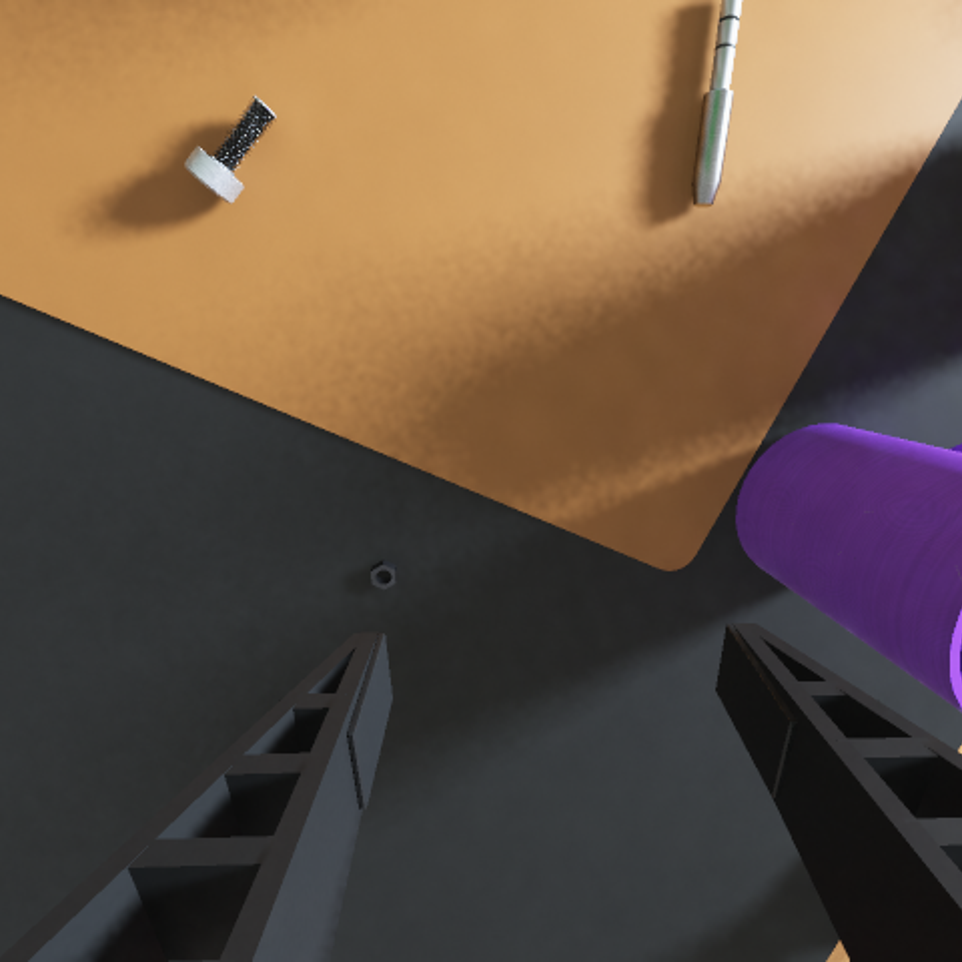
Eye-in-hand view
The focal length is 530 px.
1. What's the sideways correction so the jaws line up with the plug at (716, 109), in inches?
right by 2.5
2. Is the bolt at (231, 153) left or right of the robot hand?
left
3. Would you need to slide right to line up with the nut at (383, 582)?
nope
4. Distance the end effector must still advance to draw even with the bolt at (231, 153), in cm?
10.6
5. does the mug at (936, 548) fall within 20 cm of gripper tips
yep
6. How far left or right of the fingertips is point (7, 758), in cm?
left by 21.0
